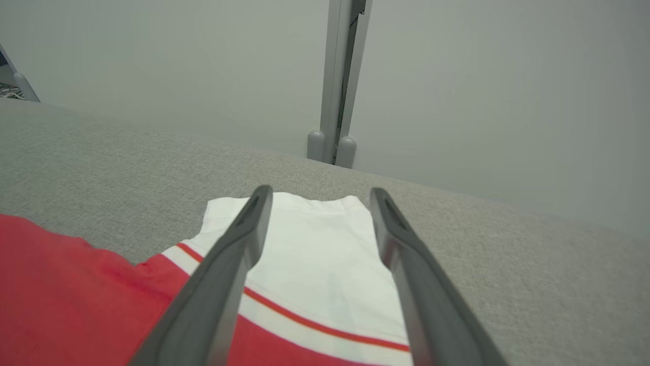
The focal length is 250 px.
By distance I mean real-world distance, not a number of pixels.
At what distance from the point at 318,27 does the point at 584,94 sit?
0.442 metres

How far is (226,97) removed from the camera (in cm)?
55.6

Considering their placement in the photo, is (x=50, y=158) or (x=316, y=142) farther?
(x=316, y=142)

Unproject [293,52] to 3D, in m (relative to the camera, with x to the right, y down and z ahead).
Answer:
(-0.055, -0.236, 0.457)

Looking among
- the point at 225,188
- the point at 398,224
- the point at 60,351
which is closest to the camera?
the point at 398,224

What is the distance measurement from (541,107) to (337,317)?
48.1 centimetres

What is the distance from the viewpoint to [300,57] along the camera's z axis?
0.459 metres

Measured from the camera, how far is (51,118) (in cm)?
29.8

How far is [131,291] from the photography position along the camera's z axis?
0.131m

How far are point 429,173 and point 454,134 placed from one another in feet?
0.329

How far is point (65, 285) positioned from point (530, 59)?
1.860 ft

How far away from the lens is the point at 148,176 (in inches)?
8.73

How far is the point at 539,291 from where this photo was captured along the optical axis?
17.0 centimetres

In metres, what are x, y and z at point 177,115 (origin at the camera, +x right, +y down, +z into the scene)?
(-0.373, -0.164, 0.630)

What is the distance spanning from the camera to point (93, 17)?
0.520 meters

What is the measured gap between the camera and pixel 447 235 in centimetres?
20.5

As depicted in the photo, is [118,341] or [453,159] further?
[453,159]

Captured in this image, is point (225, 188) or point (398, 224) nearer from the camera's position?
point (398, 224)

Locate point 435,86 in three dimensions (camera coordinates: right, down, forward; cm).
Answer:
(19.5, -16.1, 42.6)

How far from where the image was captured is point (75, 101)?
0.711 metres

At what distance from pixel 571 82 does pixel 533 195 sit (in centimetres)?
23.4

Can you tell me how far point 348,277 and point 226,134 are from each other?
0.556 metres

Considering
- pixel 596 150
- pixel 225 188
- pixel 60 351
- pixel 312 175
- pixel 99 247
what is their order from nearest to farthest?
1. pixel 60 351
2. pixel 99 247
3. pixel 225 188
4. pixel 312 175
5. pixel 596 150
